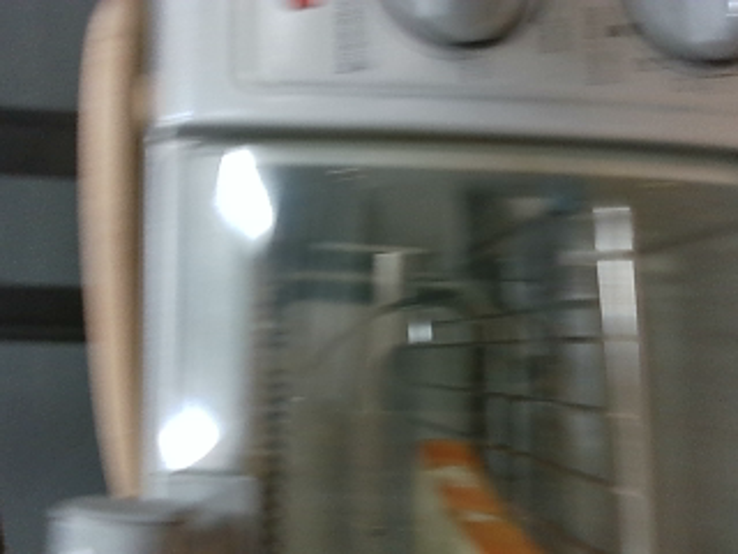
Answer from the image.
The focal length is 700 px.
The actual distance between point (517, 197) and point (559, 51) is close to 1.5 in.
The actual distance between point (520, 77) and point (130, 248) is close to 4.9 in.
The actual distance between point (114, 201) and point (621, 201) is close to 5.8 in.
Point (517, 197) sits 7.6 in from the camera.
